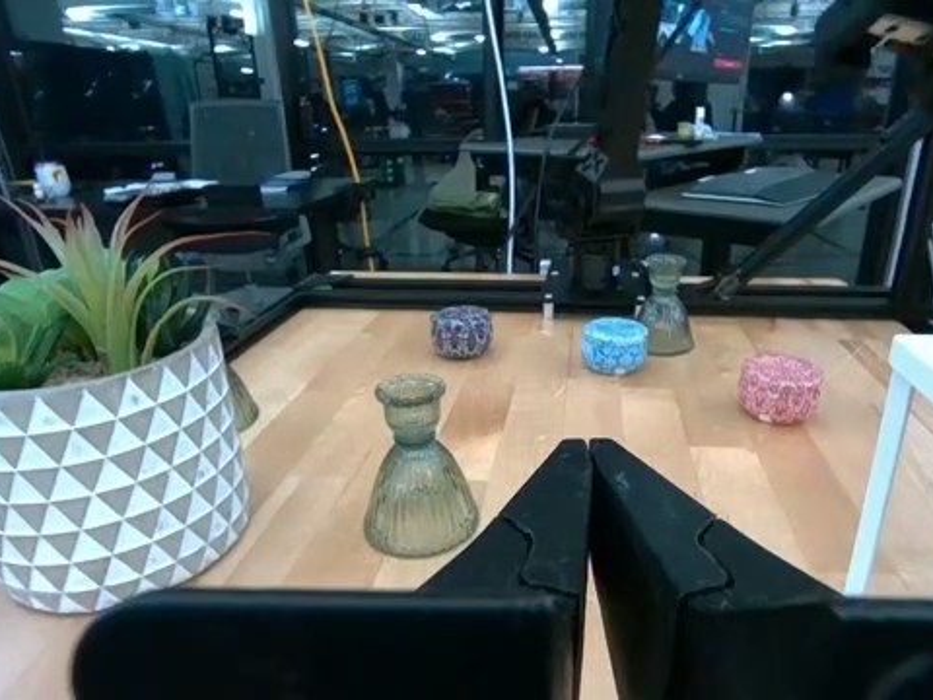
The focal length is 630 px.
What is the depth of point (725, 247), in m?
1.116
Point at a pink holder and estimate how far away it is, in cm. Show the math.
Location: (780, 389)
Edges: (774, 424), (784, 355)
Size in pixels = √((784 - 774)² + (424 - 355)²) = 70 px
Physical size ≈ 5.9 cm
Depth = focal length · physical size / size in pixels = 630 · 5.9 / 70 = 53.1 cm
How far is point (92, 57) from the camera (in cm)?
292.9
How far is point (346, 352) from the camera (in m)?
0.655
